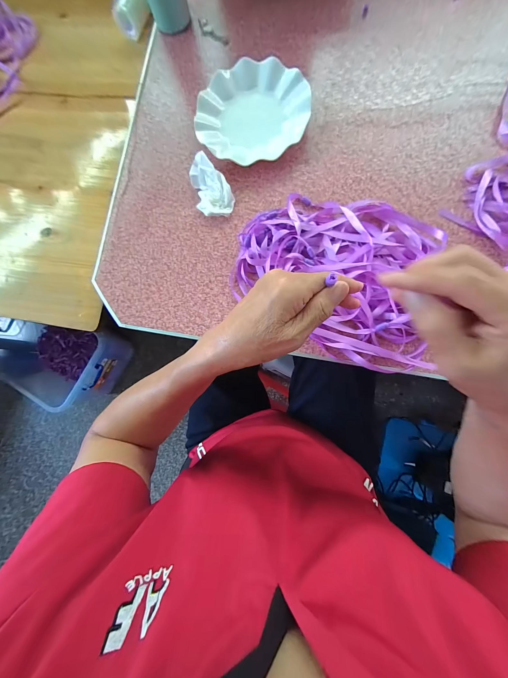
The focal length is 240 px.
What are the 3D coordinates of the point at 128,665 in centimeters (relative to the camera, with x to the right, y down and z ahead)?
(-6.9, 17.8, 13.3)

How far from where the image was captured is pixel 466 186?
14.37 inches

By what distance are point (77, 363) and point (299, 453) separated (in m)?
1.117

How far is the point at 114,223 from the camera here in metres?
0.415

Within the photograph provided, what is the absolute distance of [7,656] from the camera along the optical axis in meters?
0.129

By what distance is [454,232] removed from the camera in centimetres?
36.2

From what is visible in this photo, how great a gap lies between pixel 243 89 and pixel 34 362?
1.342 meters

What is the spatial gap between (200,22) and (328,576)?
0.813 metres

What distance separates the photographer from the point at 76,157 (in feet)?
1.516

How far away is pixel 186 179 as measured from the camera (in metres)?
0.411

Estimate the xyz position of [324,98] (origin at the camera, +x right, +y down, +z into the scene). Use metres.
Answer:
(0.118, -0.401, 0.407)

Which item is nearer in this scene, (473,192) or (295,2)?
(473,192)

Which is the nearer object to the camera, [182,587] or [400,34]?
[182,587]

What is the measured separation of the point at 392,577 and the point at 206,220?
18.52 inches

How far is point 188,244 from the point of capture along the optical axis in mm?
402

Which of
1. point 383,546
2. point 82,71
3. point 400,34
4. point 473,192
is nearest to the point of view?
point 383,546

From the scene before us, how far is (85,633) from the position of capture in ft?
0.469

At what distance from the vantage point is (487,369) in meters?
0.158

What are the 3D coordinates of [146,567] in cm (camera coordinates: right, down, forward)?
(-7.8, 16.5, 17.7)

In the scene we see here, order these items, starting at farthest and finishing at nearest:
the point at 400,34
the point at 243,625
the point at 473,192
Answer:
the point at 400,34
the point at 473,192
the point at 243,625

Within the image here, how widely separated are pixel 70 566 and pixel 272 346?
0.683 ft

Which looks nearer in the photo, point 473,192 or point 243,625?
point 243,625

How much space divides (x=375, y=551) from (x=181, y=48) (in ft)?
2.561
